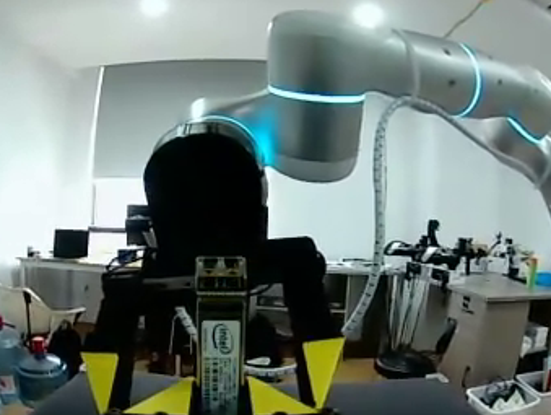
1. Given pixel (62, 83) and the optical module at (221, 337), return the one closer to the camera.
the optical module at (221, 337)
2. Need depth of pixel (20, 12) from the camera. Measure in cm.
164.8 cm
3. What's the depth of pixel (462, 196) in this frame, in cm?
289.5 cm
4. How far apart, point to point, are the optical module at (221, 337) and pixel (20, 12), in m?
2.770 m
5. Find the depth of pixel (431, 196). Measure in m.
2.908 m
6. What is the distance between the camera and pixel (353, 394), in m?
0.505 m
